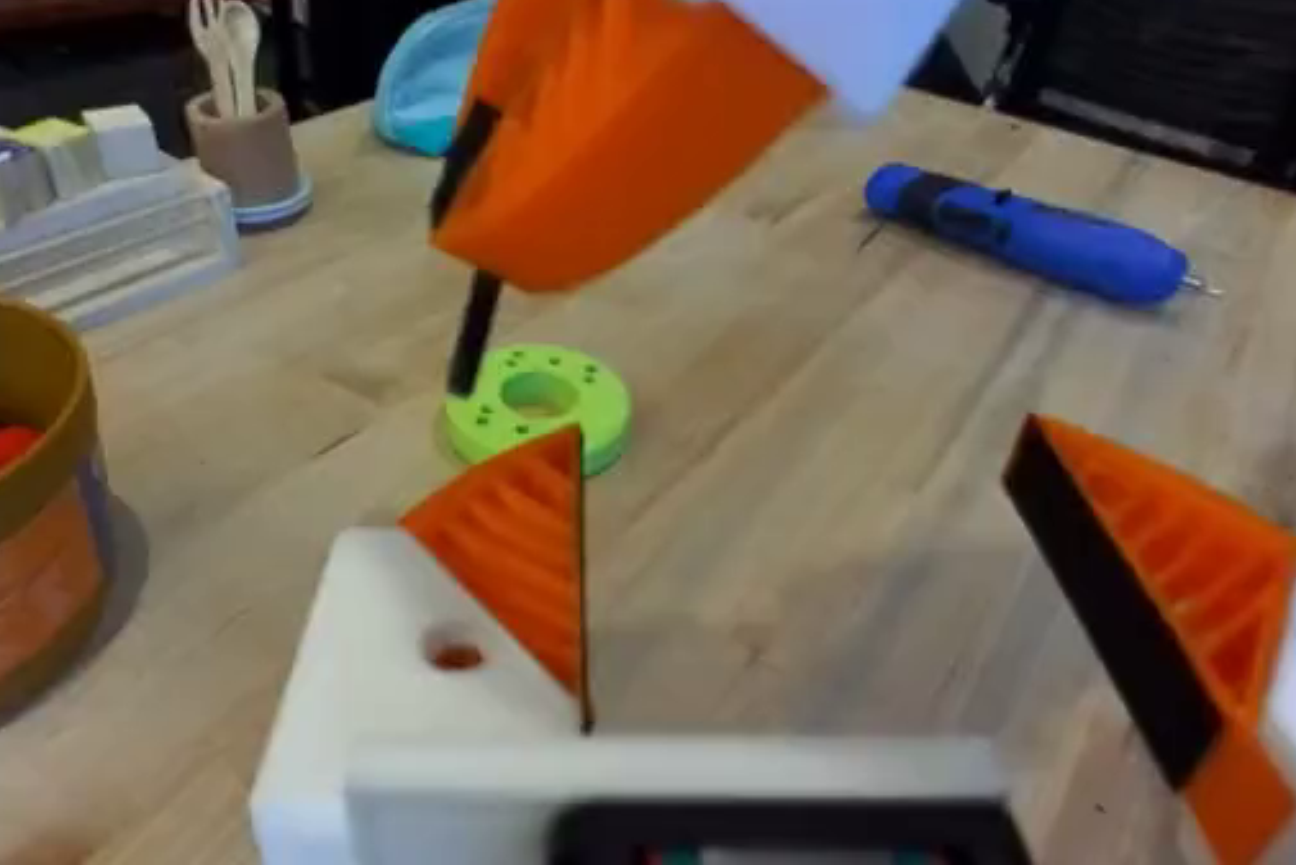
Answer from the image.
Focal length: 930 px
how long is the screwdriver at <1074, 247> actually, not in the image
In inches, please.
9.3 inches
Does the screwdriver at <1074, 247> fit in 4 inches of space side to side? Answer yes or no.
Yes
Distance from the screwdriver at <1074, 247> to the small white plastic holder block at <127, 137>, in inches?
22.2 inches
